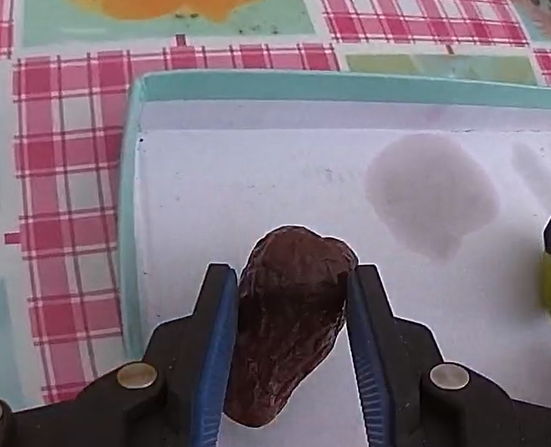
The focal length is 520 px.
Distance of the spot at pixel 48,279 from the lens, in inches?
5.6 inches

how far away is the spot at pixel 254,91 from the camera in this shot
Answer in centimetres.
15.6 centimetres

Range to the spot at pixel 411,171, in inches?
7.5 inches

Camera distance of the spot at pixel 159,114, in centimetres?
15.4 centimetres

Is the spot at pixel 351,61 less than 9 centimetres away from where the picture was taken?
no

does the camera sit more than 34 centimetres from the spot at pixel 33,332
no

